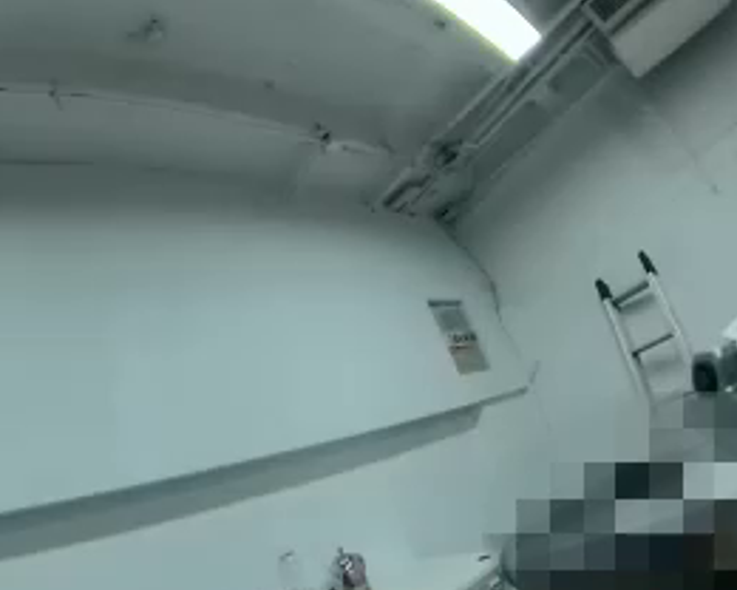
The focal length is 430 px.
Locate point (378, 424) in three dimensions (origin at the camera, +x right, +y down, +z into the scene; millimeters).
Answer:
(67, 661, 2175)

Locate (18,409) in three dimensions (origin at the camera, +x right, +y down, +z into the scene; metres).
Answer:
(-1.191, 0.350, 1.109)

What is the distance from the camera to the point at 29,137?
160.8 cm

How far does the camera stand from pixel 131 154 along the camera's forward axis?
2.028 m

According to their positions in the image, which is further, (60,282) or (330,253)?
(330,253)

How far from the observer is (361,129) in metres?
2.899

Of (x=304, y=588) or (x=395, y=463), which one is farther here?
(x=395, y=463)

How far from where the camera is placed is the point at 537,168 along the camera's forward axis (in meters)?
3.544

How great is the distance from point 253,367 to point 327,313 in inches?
24.76

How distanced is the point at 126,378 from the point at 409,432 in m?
1.672

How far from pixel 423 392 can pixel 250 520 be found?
4.320 feet

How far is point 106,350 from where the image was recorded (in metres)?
1.451

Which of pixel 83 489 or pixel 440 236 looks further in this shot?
pixel 440 236

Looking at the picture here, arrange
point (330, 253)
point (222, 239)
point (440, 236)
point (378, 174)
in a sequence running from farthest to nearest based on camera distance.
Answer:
point (440, 236)
point (378, 174)
point (330, 253)
point (222, 239)

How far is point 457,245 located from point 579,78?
5.410 ft

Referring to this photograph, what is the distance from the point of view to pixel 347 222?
3.009 m

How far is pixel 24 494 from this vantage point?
38.35 inches

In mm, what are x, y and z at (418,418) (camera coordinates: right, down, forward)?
(298, 686, 2399)

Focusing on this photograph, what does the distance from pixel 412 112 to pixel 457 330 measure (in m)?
1.554

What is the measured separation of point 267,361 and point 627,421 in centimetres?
260.1

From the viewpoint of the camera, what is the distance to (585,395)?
3.166 metres

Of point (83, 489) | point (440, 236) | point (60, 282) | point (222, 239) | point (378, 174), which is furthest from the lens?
point (440, 236)

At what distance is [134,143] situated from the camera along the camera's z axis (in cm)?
198.4
